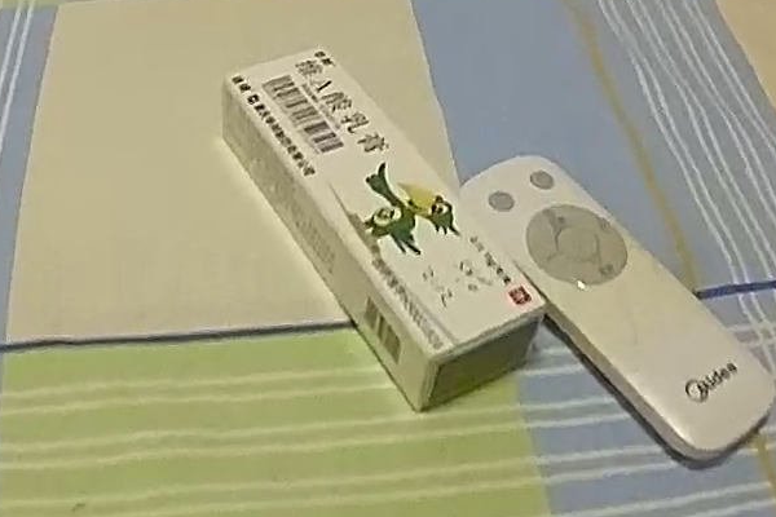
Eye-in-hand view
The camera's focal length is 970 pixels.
[request] One statement says the white remote is right of the image centre; another says it is left. Which should be rejected, the first or the second?
[reply] the second
[request] Which way must the camera pan, left or right, for the white remote to arrive at the middle of the frame?
[reply] right
